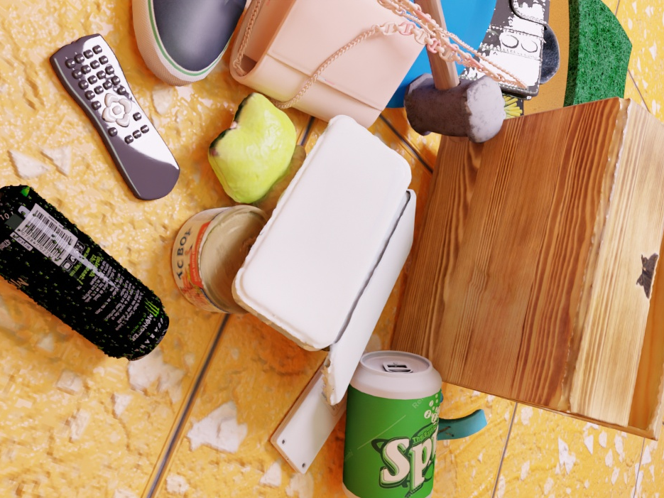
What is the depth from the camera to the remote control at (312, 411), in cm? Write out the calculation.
Edges: (323, 365), (271, 443)
Real size across the line of sight ≈ 9.0 cm
Size in the image = √((323 - 271)² + (443 - 365)²) = 94 px
Focal length ≈ 650 px
Depth = focal length × real size / size in the image = 650 × 9.0 / 94 = 62.2 cm
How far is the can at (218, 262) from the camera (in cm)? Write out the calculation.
Edges: (218, 207), (218, 312)
Real size across the line of sight ≈ 8.4 cm
Size in the image = 312 - 207 = 105 px
Depth = focal length × real size / size in the image = 650 × 8.4 / 105 = 52.0 cm
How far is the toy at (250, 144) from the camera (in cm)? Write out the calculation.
Edges: (286, 114), (227, 196)
Real size across the line of sight ≈ 8.5 cm
Size in the image = √((286 - 227)² + (196 - 114)²) = 101 px
Depth = focal length × real size / size in the image = 650 × 8.5 / 101 = 54.7 cm
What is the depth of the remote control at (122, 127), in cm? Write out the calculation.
Edges: (71, 43), (169, 193)
Real size across the line of sight ≈ 13.0 cm
Size in the image = √((169 - 71)² + (193 - 43)²) = 179 px
Depth = focal length × real size / size in the image = 650 × 13.0 / 179 = 47.2 cm
